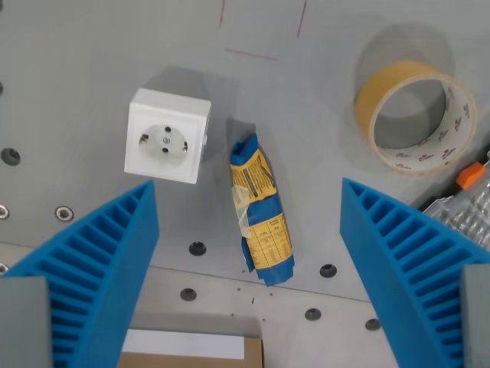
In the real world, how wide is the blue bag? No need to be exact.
Around 42 millimetres.

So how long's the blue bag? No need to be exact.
Around 149 millimetres.

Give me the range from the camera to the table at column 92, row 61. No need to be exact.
Around 391 millimetres.

